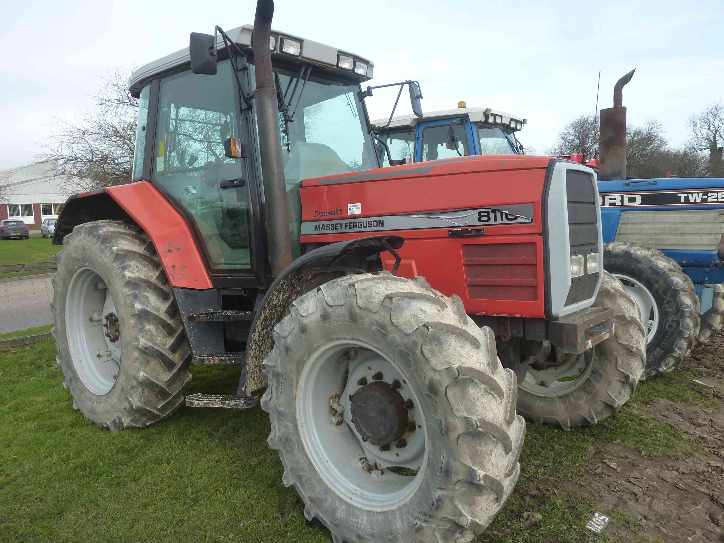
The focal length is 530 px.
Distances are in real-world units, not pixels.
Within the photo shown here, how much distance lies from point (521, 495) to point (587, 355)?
3.97 ft

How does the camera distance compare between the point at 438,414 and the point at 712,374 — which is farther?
the point at 712,374

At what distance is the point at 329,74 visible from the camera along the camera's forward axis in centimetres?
362

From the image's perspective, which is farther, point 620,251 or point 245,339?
point 620,251

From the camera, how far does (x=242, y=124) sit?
3.22m

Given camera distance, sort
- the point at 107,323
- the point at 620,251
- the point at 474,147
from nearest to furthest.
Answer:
the point at 107,323 < the point at 620,251 < the point at 474,147

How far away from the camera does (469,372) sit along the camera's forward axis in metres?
2.01

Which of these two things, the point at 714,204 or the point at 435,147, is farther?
the point at 435,147

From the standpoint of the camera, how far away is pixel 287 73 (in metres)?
3.37

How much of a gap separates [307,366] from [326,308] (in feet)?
1.07

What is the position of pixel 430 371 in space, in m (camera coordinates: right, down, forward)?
(0.27, 0.39, 2.08)

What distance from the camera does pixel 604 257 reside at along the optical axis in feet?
16.7

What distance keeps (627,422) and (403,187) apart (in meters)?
2.42

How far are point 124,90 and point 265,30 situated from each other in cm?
1262

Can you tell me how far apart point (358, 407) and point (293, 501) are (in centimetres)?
73

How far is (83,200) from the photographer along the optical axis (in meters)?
4.25

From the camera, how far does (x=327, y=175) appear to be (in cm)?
349

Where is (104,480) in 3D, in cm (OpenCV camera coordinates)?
(-148, 120, 304)

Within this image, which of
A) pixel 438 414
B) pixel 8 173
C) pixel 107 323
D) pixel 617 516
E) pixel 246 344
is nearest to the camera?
pixel 438 414

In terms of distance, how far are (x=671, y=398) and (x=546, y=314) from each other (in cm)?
254

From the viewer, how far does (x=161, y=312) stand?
135 inches

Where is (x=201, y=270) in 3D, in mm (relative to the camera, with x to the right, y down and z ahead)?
(-1061, -5, 3496)

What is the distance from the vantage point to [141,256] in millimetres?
3562
